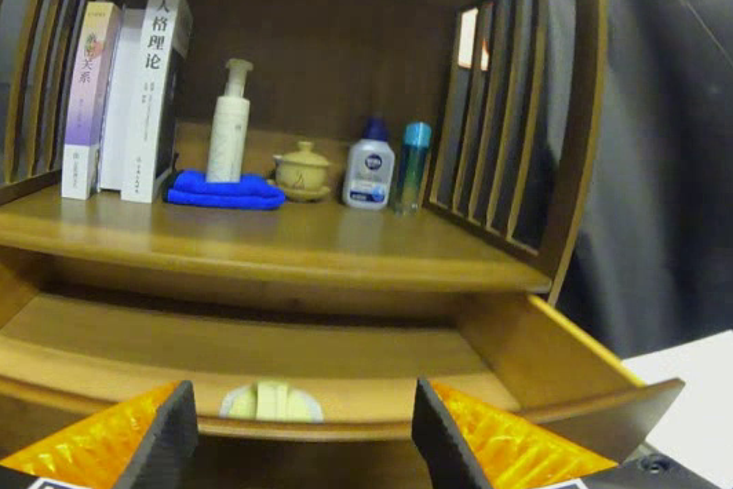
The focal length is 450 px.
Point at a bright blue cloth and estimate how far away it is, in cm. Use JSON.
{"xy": [247, 194], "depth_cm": 50.2}
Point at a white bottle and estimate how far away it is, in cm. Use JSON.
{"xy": [229, 108], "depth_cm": 52.7}
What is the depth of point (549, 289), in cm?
36.7
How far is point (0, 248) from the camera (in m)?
0.332
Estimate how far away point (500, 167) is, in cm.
48.8
